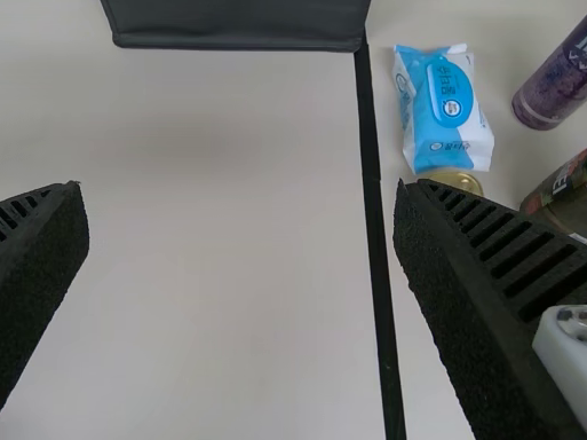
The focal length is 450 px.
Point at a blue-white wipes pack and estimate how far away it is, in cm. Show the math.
Location: (446, 127)
Edge pixels: (400, 113), (477, 103)
Size in the image = √((477 − 400)² + (113 − 103)²) = 78 px
Actual size ≈ 7.7 cm
Distance = focal length × actual size ÷ size in the image = 450 × 7.7 ÷ 78 = 44.4 cm
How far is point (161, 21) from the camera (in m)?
0.511
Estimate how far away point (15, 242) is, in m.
0.085
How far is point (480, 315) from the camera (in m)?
0.071
